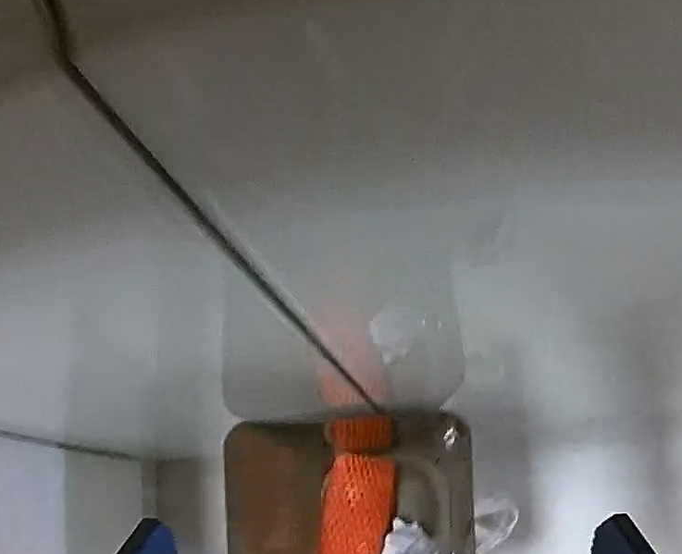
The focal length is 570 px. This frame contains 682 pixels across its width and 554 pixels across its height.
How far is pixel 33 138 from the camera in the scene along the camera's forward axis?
0.339ft

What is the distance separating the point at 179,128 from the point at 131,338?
0.480ft

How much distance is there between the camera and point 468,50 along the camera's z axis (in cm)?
9.0

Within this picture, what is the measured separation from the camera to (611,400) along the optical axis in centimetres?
46.0

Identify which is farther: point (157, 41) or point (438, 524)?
point (438, 524)

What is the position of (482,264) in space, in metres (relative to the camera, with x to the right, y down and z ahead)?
(0.044, -0.004, 0.175)

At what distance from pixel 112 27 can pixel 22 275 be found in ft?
0.361

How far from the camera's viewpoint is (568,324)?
23.5cm

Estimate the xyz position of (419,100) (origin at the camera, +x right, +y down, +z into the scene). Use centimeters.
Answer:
(1.4, -3.3, 10.3)

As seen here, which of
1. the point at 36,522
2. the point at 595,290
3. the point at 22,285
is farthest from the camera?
the point at 36,522

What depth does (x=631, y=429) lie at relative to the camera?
671 millimetres

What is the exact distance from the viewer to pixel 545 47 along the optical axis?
8.8cm

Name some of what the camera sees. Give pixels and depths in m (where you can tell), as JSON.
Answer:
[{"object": "orange foam net", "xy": [355, 525]}, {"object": "thin dark cable", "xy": [196, 211]}, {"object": "crumpled white paper", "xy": [409, 550], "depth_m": 0.387}]

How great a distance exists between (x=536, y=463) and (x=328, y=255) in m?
0.628

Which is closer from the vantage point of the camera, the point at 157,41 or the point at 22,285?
the point at 157,41

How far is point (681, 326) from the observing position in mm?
245

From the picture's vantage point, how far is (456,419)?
1.371 ft

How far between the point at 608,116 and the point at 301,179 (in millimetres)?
67
